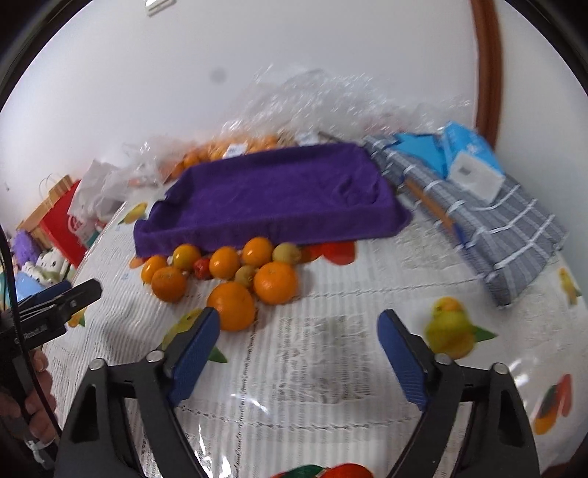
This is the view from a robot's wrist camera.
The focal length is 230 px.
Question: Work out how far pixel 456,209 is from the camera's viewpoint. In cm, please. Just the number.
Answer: 20.1

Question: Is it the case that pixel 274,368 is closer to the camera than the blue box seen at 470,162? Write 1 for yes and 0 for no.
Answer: 1

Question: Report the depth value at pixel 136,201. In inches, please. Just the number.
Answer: 16.8

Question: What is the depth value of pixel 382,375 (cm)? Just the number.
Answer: 14.6

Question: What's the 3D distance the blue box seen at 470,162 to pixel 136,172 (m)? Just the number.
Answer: 0.588

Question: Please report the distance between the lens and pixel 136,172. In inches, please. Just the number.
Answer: 14.2

